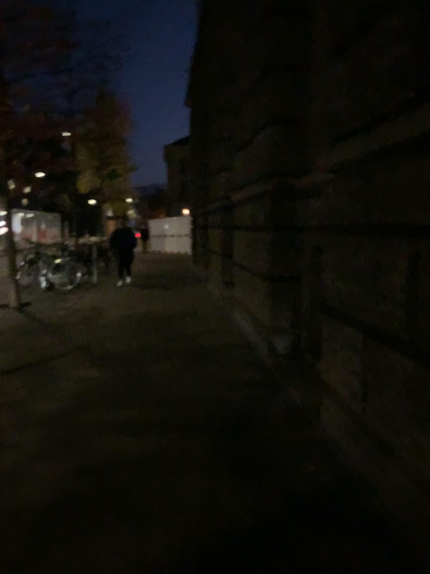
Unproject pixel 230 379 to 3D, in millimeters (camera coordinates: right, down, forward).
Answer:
(146, 861, 4215)

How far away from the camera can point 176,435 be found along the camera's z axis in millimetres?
3096

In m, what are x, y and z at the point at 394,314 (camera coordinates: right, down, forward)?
(0.81, 0.15, 2.15)

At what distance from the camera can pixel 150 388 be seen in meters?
4.02

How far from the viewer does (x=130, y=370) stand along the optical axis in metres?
4.56

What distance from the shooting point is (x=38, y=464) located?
2750mm

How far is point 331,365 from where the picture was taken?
9.84ft

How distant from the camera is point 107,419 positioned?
11.1ft

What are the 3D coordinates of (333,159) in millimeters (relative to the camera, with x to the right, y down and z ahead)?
(688, -698, 2764)

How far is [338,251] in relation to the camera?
9.25ft

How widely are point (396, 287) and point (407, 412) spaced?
1.76ft

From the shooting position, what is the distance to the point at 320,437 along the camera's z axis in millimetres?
2986

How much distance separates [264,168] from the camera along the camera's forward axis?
15.9ft

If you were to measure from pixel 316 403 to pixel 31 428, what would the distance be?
1965 mm
